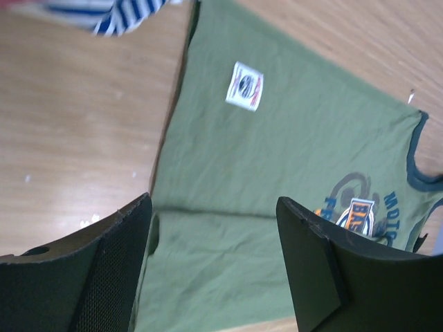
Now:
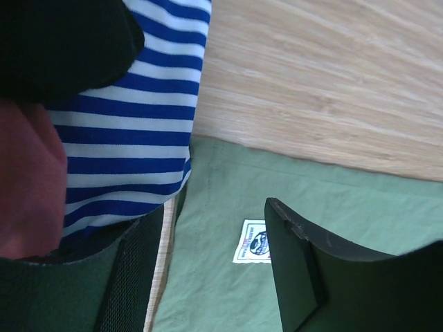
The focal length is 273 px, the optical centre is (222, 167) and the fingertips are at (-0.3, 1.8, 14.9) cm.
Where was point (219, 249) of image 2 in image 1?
[216, 84]
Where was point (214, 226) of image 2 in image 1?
[214, 60]
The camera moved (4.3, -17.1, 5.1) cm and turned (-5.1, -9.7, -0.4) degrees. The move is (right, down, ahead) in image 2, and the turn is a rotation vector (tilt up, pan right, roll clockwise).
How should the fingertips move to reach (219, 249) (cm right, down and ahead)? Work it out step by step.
Match in image 1: (216, 84)
Lens distortion: small
With the camera's turn undone = (216, 84) rotated by (5.1, 9.7, 0.4) degrees = (264, 56)
Disparity in y = 56 - 249 = -193 px
Pixels from centre = 56 - 167 = -111 px
Depth = (focal length * move down - pixels from centre * move ahead) / disparity = (273 * (-17.1) - (-111) * 5.1) / (-193) = (-4668.3 - (-566.1)) / (-193) = -4102.2 / (-193) = 21.3 cm
Right of the camera = (x - centre x) * depth / focal length = (219 - 222) * 21.3 / 273 = -0.2 cm
Down from the camera = (y - centre y) * depth / focal length = (249 - 167) * 21.3 / 273 = 6.4 cm
Offset = (right, down, depth) - fingertips = (-0.2, 6.4, 21.3) - (-0.3, 1.8, 14.9) = (0.1, 4.6, 6.4) cm
Would closing now pinch that exact spot? no
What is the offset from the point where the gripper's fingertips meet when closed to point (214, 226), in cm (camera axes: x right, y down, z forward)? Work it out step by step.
Match in image 1: (214, 60)
Lens distortion: small
With the camera's turn undone = (214, 60) rotated by (5.1, 9.7, 0.4) degrees = (262, 30)
Disparity in y = 30 - 226 = -196 px
Pixels from centre = 30 - 167 = -137 px
Depth = (focal length * move down - pixels from centre * move ahead) / disparity = (273 * (-17.1) - (-137) * 5.1) / (-196) = (-4668.3 - (-698.7)) / (-196) = -3969.6 / (-196) = 20.3 cm
Right of the camera = (x - centre x) * depth / focal length = (214 - 222) * 20.3 / 273 = -0.6 cm
Down from the camera = (y - centre y) * depth / focal length = (226 - 167) * 20.3 / 273 = 4.4 cm
Offset = (right, down, depth) - fingertips = (-0.6, 4.4, 20.3) - (-0.3, 1.8, 14.9) = (-0.3, 2.6, 5.4) cm
Would closing now pinch that exact spot? no
